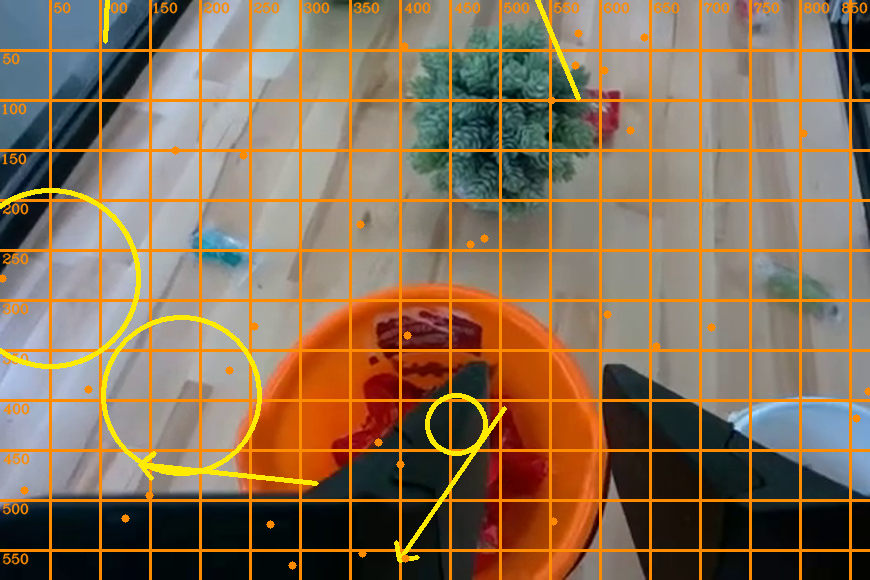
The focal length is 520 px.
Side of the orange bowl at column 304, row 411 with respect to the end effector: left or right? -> left
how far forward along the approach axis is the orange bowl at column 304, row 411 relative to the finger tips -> 13.9 centimetres
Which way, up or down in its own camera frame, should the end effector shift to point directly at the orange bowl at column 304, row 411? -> down
